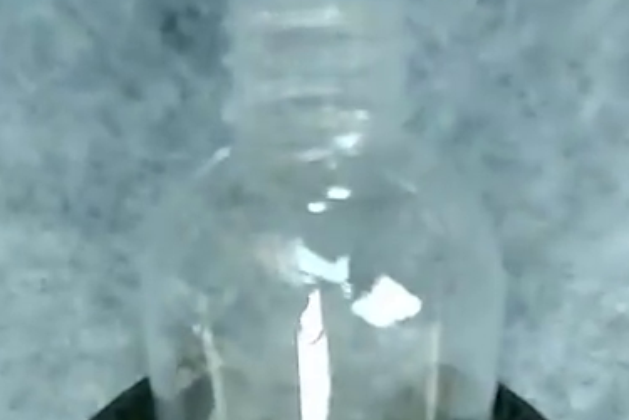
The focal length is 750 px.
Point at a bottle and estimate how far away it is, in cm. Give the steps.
Location: (324, 281)
Endpoints: (143, 314), (502, 314)
Span in pixels = 502 - 143 = 359 px
Physical span ~ 5.3 cm
Distance = focal length * physical span / span in pixels = 750 * 5.3 / 359 = 11.1 cm
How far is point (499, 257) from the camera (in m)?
0.105
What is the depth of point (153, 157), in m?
0.106
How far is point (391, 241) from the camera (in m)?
0.101
